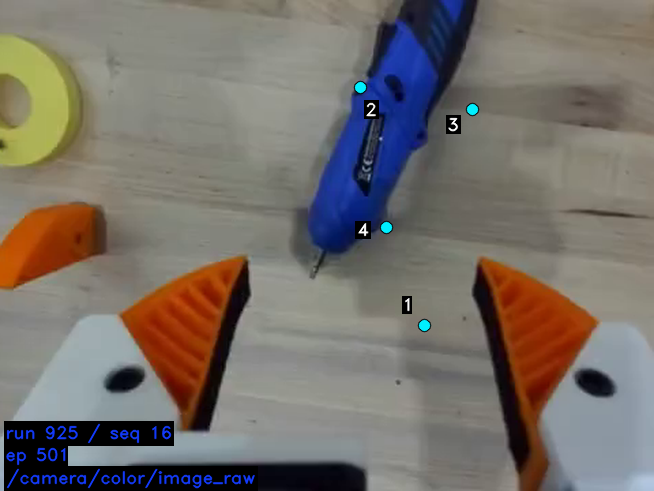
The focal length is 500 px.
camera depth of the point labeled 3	14 inches
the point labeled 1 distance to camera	15 inches
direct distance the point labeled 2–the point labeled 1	7 inches
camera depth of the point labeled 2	13 inches
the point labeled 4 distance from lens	14 inches
